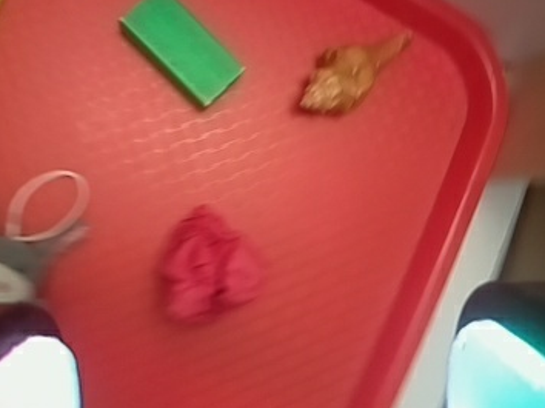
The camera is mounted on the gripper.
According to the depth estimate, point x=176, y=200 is 27.9 cm from the camera.
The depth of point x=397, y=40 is 30.6 cm.
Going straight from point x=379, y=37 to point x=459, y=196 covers 10.8 cm.
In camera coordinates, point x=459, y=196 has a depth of 31.1 cm.
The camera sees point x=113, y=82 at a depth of 26.9 cm.
